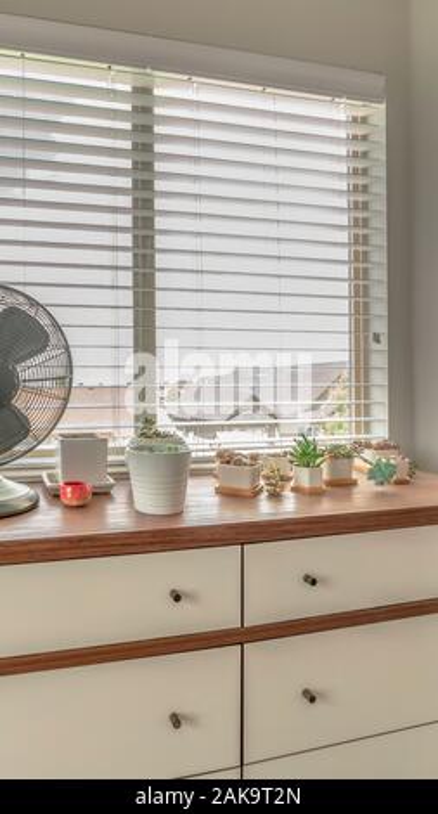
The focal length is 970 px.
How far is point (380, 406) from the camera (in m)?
2.656
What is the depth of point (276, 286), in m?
2.542
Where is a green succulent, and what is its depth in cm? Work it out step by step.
Pixel: (154, 437)
Edges: (137, 430), (186, 447)
Span in the image = √((186 − 137)² + (447 − 430)²) = 52 px
Actual span ≈ 11.9 cm
Depth = focal length × actual span ÷ span in the image = 970 × 11.9 ÷ 52 = 222.0 cm
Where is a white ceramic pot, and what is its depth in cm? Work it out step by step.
Pixel: (158, 480)
Edges: (149, 451), (167, 513)
Span in the image = √((167 − 149)² + (513 − 451)²) = 65 px
Actual span ≈ 13.3 cm
Depth = focal length × actual span ÷ span in the image = 970 × 13.3 ÷ 65 = 198.5 cm
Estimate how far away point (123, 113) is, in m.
2.389
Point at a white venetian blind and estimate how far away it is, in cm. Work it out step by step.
Pixel: (269, 264)
Edges: (258, 90), (283, 444)
Span in the image = √((283 − 258)² + (444 − 90)²) = 355 px
Actual span ≈ 92.8 cm
Depth = focal length × actual span ÷ span in the image = 970 × 92.8 ÷ 355 = 253.6 cm
